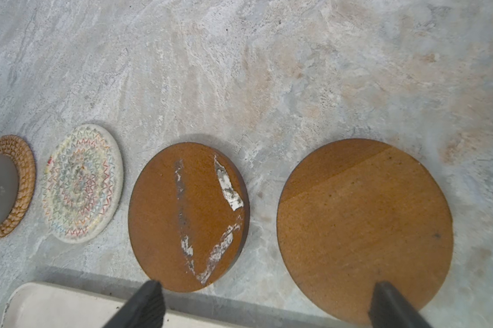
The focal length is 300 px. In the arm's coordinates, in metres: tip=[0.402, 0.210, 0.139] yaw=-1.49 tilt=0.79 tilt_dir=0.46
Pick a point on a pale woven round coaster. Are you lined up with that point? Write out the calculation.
Pale woven round coaster: pixel (82, 172)
Where the gripper would land if lowered vertically: (321, 252)
Offset right in the picture ≈ -0.229 m
Offset up in the picture ≈ 0.060 m
Picture right, in the arm's axes = (cos(yaw), sin(yaw)) = (cos(-1.49), sin(-1.49)) = (0.081, -0.997)
Picture up, in the arm's axes = (-sin(yaw), cos(yaw)) = (0.997, 0.081)
Move = offset right × picture right + offset up × picture up = -0.229 × (0.081, -0.997) + 0.060 × (0.997, 0.081) = (0.041, 0.233) m
Target = tip + move = (0.402, 0.210) + (0.041, 0.233) = (0.443, 0.443) m
Length of the move = √(0.041² + 0.233²) = 0.237 m
Lined up (within 0.02 m)? 0.237 ≥ 0.02, so no
